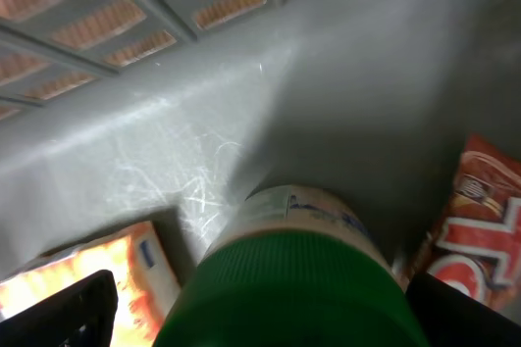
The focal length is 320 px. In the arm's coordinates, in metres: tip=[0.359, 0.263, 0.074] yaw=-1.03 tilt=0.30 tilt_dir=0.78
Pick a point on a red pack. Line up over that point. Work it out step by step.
Red pack: at (502, 231)
Going straight down, the gripper lands at: (270, 227)
Offset right in the image ~ 0.092 m
Offset up in the image ~ 0.009 m
Image right, in the arm's axes = (cos(yaw), sin(yaw)) = (cos(-1.03), sin(-1.03)) = (0.515, -0.857)
Image up, in the arm's axes = (-sin(yaw), cos(yaw)) = (0.857, 0.515)
Move = offset right * image right + offset up * image up = 0.092 * (0.515, -0.857) + 0.009 * (0.857, 0.515) = (0.055, -0.074) m
Target = tip + move = (0.359, 0.263) + (0.055, -0.074) = (0.414, 0.189) m
Length of the move = sqrt(0.055**2 + (-0.074)**2) = 0.092 m
Lined up to begin with (within 0.02 m)? 0.092 >= 0.02, so no
